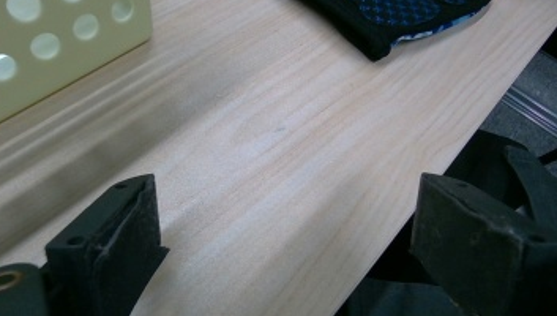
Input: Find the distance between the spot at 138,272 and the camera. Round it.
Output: about 3 inches
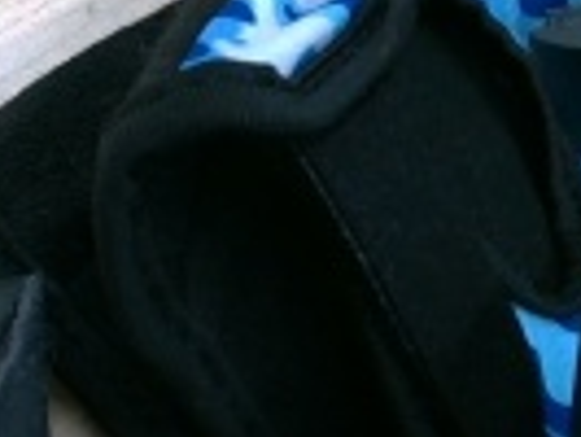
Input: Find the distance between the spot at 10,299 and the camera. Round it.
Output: about 3 inches
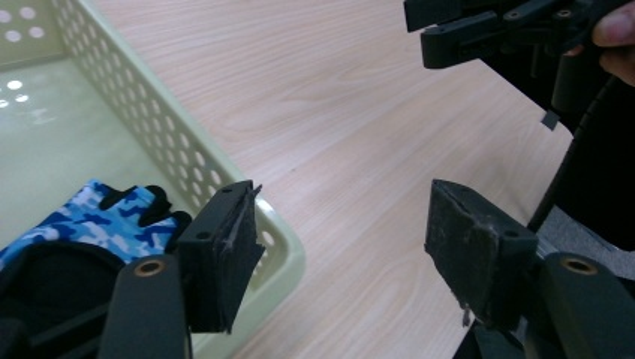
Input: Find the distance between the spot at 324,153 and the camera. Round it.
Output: about 12 inches
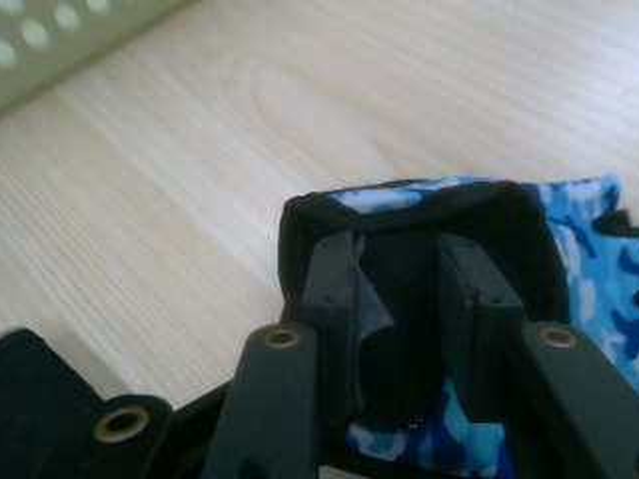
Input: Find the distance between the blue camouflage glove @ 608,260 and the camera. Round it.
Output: about 4 inches
